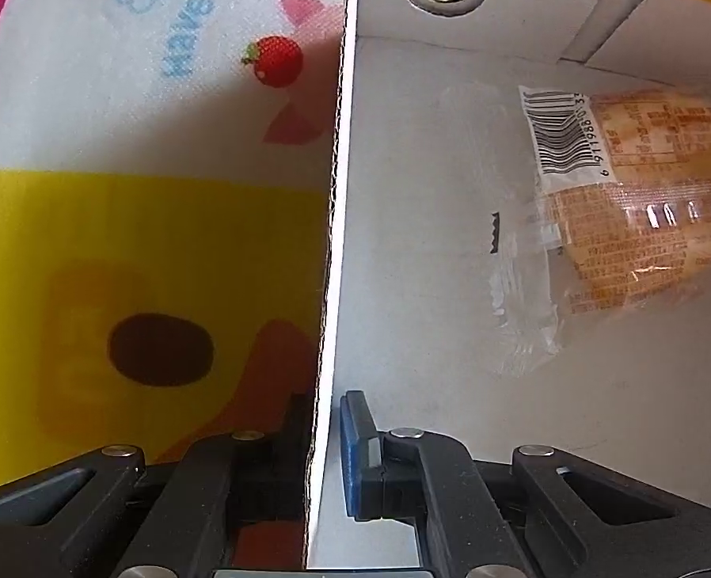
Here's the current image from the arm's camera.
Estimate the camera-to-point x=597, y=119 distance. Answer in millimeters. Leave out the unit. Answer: 155
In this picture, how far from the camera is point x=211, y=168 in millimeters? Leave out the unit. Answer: 174
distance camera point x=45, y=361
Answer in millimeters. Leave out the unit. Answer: 165
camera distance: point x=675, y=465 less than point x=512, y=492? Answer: no
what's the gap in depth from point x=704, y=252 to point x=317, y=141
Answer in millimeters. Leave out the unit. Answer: 28
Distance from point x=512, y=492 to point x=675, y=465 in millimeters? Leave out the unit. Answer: 115
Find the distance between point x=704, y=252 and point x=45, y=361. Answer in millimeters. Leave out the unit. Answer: 199
